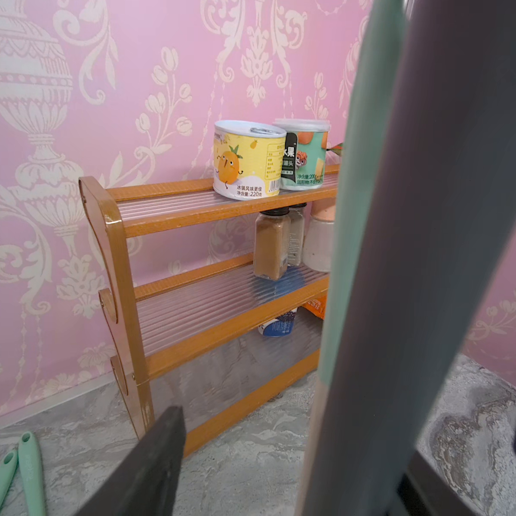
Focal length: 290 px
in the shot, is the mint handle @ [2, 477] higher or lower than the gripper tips lower
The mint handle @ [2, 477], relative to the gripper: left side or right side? left
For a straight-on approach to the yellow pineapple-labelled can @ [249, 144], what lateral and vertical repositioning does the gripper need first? left by 23 mm / up by 51 mm
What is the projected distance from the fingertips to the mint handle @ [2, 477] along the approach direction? 118 mm
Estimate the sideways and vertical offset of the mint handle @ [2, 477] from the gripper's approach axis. left by 300 mm / down by 264 mm
